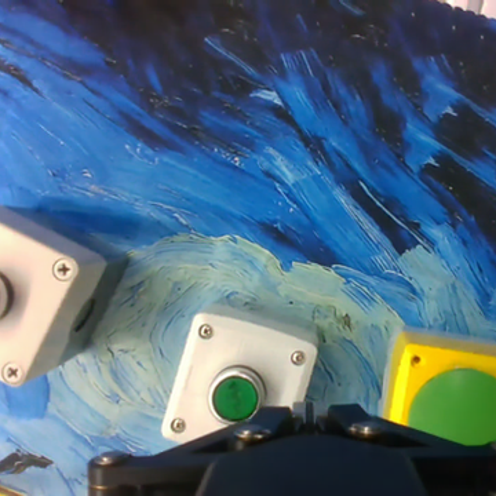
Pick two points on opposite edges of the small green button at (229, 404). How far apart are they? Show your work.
Real size ~ 2.4 cm
Edges: (219, 417), (249, 381)
Size in pixels = sqrt((249 - 219)**2 + (417 - 381)**2) = 47 px
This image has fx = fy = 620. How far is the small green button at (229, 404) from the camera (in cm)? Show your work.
Depth = focal length * real size / size in pixels = 620 * 2.4 / 47 = 31.7 cm
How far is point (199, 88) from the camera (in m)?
0.40
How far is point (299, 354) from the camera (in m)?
0.33
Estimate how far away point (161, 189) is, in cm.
40.2
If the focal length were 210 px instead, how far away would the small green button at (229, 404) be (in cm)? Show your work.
Depth = focal length * real size / size in pixels = 210 * 2.4 / 47 = 10.7 cm
